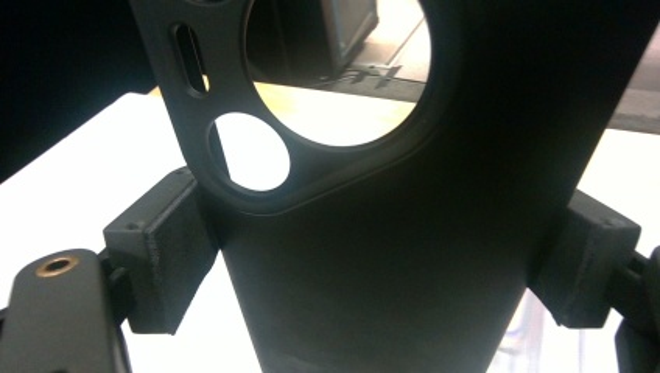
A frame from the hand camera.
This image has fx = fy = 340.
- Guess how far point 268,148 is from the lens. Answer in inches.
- approximately 16.5 in
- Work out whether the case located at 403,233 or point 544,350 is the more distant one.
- point 544,350
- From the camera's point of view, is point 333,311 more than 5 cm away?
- yep
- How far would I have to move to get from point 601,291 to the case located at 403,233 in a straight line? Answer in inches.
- approximately 1.7 in
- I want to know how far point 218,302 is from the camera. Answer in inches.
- approximately 11.5 in
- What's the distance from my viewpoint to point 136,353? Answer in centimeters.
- approximately 27.4 cm
